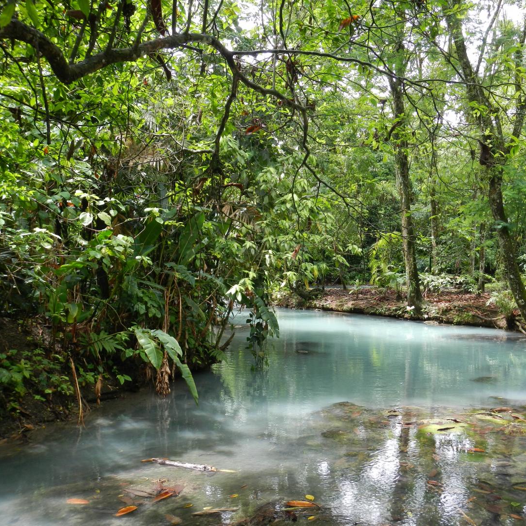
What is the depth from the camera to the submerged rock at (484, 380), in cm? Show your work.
Opposite edges: (471, 379), (496, 379)
Real size across the view: about 33.3 cm
Apparent size = 496 - 471 = 25 px
Focal length: about 490 px
Distance from the camera = focal length * real size / apparent size = 490 * 33.3 / 25 = 652.7 cm
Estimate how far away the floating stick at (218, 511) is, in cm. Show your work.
Opposite edges: (192, 513), (238, 508)
Real size across the view: about 26.7 cm
Apparent size = sqrt((238 - 192)^2 + (513 - 508)^2) = 46 px
Distance from the camera = focal length * real size / apparent size = 490 * 26.7 / 46 = 284.4 cm
